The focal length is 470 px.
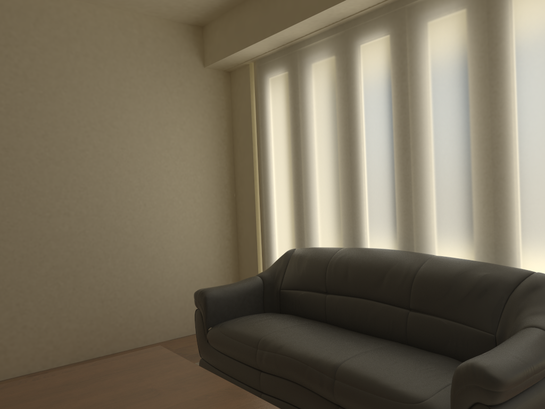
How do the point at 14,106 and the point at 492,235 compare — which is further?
the point at 14,106

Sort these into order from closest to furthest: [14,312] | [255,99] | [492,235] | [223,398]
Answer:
[223,398] → [492,235] → [14,312] → [255,99]

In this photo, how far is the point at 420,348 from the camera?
2634 millimetres

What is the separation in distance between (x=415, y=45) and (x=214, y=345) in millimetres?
2419

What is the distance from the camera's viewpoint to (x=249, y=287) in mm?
3615

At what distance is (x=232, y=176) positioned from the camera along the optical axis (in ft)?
16.0

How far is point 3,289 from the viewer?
141 inches

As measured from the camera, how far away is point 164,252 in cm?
439

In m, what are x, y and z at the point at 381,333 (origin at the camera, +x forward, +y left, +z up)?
(2.84, -0.66, -0.77)

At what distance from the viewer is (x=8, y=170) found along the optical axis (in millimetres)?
3614

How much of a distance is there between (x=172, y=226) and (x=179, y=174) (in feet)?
1.64

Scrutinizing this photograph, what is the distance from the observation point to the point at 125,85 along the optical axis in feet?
13.7

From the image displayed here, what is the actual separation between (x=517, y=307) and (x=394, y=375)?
69cm

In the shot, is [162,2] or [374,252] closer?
[374,252]

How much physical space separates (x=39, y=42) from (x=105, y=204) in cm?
139

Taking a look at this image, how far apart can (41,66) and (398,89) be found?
2774mm

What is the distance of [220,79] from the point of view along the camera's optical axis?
15.7 ft

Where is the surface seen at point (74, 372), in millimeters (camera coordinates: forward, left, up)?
(2327, 977, -828)

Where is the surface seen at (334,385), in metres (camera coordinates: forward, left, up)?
(2.34, -0.31, -0.90)

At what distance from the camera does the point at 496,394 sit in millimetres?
1717

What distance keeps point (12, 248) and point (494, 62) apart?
3581mm

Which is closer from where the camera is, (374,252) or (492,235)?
(492,235)

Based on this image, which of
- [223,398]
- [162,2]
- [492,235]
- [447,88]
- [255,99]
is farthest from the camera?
[255,99]
